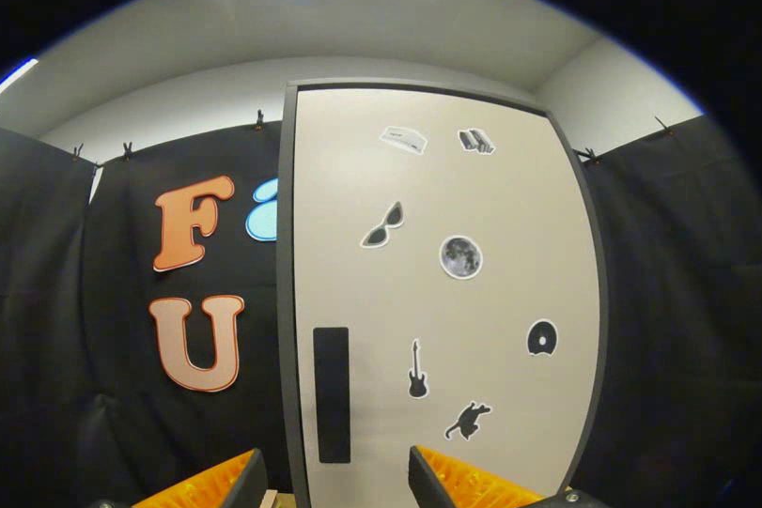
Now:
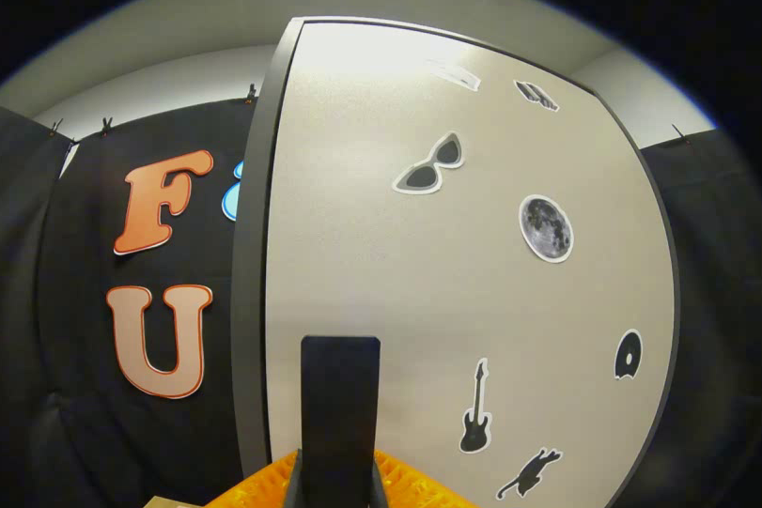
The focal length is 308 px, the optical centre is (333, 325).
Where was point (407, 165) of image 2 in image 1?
[368, 229]
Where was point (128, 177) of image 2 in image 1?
[158, 201]
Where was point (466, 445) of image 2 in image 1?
[413, 392]
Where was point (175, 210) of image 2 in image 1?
[205, 232]
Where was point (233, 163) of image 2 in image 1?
[252, 188]
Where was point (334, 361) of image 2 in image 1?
[328, 348]
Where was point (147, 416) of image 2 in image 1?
[185, 410]
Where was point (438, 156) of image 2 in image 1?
[388, 220]
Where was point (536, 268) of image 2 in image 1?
[451, 284]
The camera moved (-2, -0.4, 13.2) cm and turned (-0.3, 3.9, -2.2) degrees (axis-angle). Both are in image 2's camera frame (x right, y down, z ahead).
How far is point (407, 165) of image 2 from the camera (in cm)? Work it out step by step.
Same point in image 1: (368, 229)
Lens distortion: too large to triangulate
Depth by eye ≈ 13.5 cm
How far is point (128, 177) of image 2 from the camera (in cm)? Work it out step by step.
Same point in image 1: (158, 201)
Lens distortion: too large to triangulate
Depth by eye ≈ 63.3 cm
